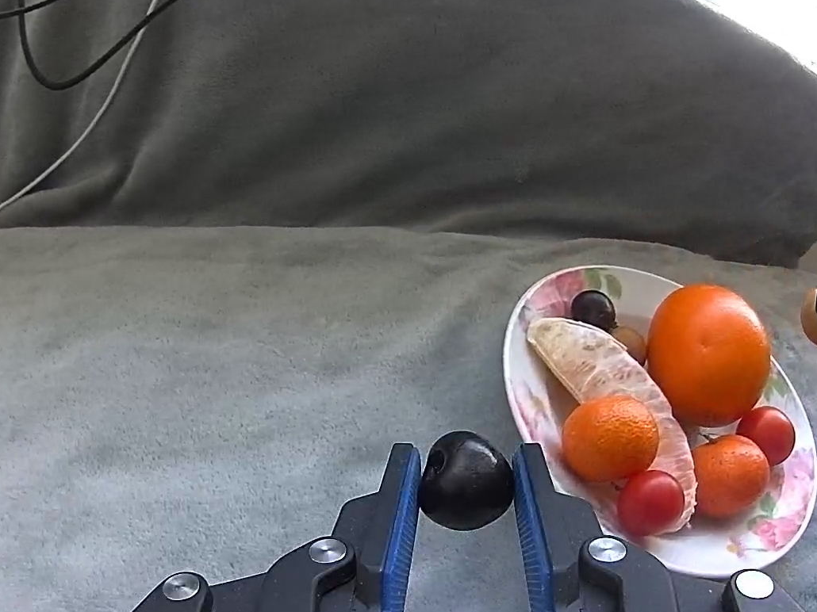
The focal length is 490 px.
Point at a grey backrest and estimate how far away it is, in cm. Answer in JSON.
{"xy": [396, 83], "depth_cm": 25.5}
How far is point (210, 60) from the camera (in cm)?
21.3
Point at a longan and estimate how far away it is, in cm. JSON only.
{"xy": [814, 322], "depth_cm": 15.3}
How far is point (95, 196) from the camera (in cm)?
24.0
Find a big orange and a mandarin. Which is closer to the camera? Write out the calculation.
Big orange: at (708, 352), depth ≈ 20.2 cm
Mandarin: at (609, 437), depth ≈ 16.5 cm
Compare the depths: 16.5 < 20.2
Closer to the camera: mandarin
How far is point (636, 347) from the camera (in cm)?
23.1
